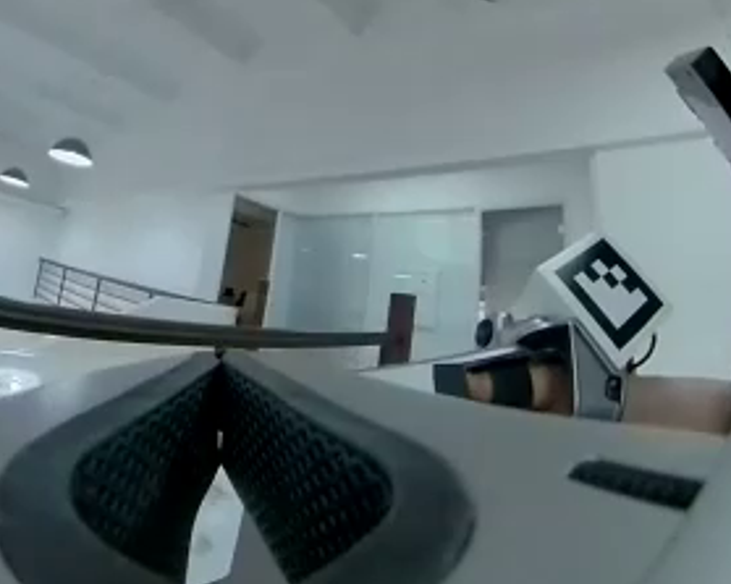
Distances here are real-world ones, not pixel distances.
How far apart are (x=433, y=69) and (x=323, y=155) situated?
122.7 cm

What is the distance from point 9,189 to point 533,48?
7.30 m

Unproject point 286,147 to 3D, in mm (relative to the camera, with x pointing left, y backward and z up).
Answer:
(716, -3633, 1370)

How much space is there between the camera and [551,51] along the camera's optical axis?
2.69 metres

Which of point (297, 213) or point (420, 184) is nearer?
point (420, 184)

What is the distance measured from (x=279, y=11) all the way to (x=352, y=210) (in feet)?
9.20

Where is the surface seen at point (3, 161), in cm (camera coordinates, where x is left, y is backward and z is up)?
(578.5, -442.8, 176.0)

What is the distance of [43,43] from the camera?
286.6 centimetres

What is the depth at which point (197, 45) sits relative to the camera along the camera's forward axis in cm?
348.4

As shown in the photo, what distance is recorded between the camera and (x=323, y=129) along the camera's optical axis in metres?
3.48

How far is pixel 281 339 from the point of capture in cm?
171.1

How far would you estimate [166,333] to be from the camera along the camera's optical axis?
1289mm

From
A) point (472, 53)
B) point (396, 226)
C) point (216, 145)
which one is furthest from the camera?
point (396, 226)

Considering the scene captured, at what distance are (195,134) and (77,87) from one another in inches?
78.38

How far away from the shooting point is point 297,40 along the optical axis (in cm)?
356.5

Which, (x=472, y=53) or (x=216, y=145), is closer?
(x=472, y=53)

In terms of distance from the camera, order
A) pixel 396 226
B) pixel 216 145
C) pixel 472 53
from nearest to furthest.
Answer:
pixel 472 53 → pixel 216 145 → pixel 396 226

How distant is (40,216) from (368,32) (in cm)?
589.0

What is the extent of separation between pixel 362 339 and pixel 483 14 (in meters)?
2.72

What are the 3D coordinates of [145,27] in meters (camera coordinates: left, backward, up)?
(2.207, -3.056, 2.724)

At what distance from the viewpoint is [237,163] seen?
152.56 inches

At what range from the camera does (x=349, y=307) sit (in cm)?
539.5

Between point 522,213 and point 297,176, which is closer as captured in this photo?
point 297,176
